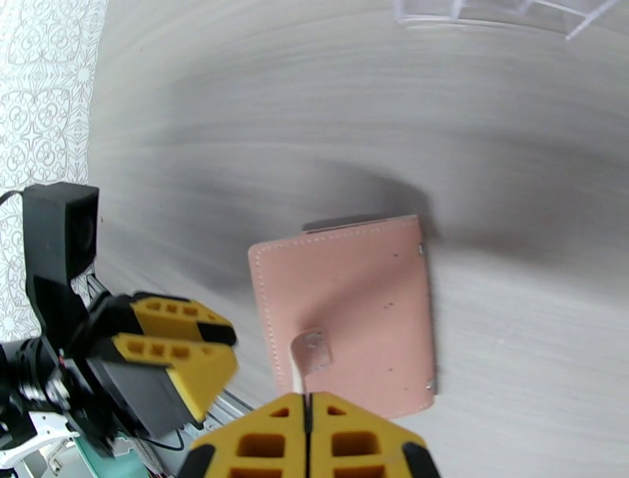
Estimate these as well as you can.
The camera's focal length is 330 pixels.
foreground pick, the surface at column 375, row 48 vs the surface at column 487, row 36 = surface at column 487, row 36
distance camera to the surface at column 354, row 278 (mm) = 137
depth of the card holder at column 354, row 307 (mm) = 138
sensor-to-surface at column 442, row 385 distance (mm) = 162
depth to the surface at column 280, row 308 (mm) = 138
the surface at column 487, row 36–the card holder at column 354, row 307 distance (mm) = 142
